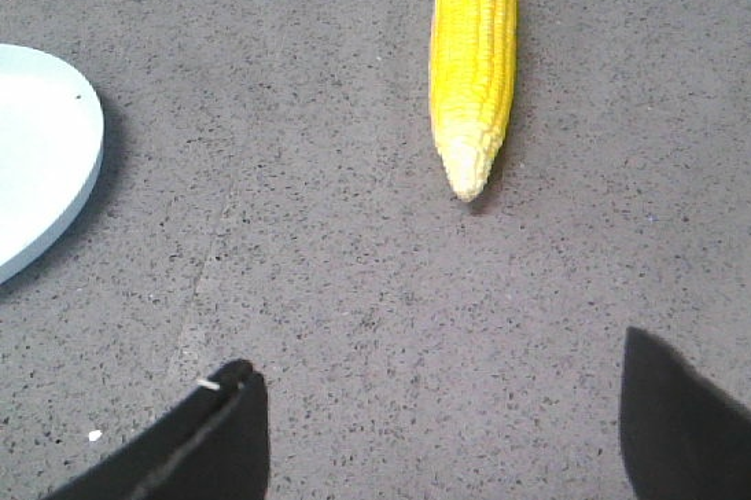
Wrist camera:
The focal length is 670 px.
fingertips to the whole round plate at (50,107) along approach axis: 28.2 centimetres.
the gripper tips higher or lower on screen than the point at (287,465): Higher.
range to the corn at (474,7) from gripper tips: 29.9 centimetres.
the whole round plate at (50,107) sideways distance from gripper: Left 22.2 centimetres.
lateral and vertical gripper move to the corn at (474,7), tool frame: Right 1.7 centimetres, then up 4.9 centimetres.
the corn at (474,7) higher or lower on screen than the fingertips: Higher.
